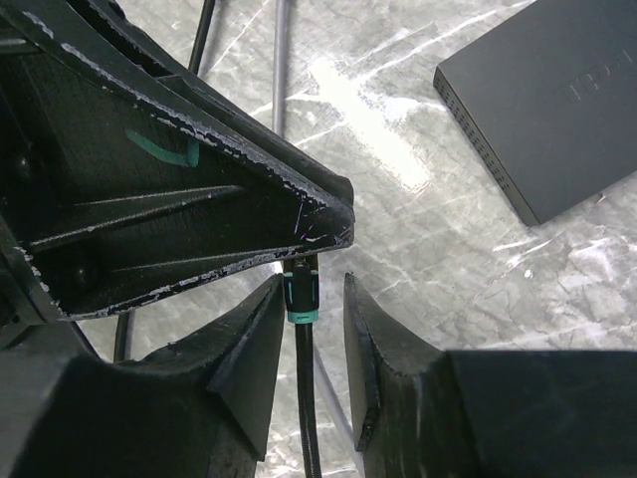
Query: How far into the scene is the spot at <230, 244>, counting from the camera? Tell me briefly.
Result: Seen from the camera, the spot at <230, 244> lies at a depth of 0.11 m.
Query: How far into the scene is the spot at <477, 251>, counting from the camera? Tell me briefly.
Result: Seen from the camera, the spot at <477, 251> lies at a depth of 0.23 m.
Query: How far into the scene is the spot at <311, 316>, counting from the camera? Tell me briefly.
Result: Seen from the camera, the spot at <311, 316> lies at a depth of 0.14 m.
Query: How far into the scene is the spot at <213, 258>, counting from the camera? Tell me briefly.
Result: Seen from the camera, the spot at <213, 258> lies at a depth of 0.11 m.
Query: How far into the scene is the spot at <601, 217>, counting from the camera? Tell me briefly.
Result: Seen from the camera, the spot at <601, 217> lies at a depth of 0.21 m.
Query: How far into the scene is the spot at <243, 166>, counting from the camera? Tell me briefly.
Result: Seen from the camera, the spot at <243, 166> lies at a depth of 0.10 m.
